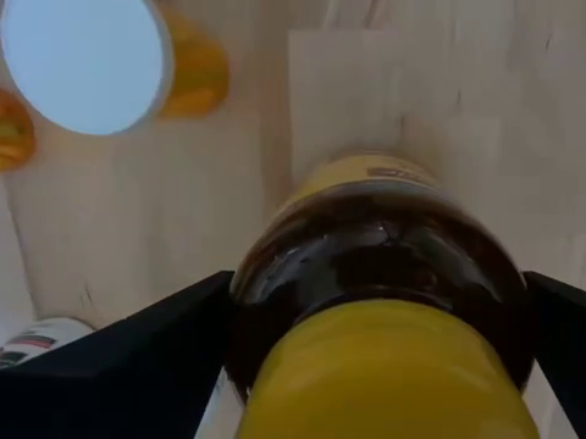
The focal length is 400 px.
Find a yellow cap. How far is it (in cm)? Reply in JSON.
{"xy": [381, 371], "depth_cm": 5.5}
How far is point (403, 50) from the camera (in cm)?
17.1
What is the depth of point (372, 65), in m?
0.17
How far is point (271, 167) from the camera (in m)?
0.19
